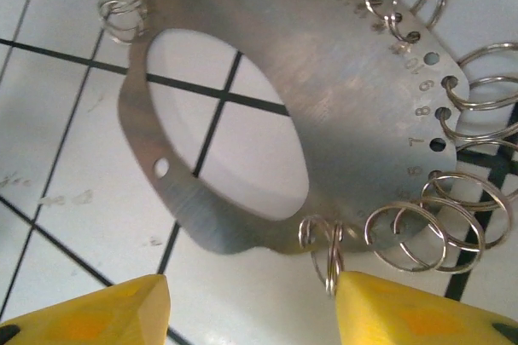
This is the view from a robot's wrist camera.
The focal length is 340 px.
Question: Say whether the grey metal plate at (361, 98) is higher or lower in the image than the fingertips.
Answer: higher

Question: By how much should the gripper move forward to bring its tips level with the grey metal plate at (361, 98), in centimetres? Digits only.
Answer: 4.6

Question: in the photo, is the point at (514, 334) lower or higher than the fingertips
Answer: lower

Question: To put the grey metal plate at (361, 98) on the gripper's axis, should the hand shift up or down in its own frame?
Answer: up

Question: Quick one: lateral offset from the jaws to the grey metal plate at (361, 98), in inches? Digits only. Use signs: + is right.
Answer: 1.5

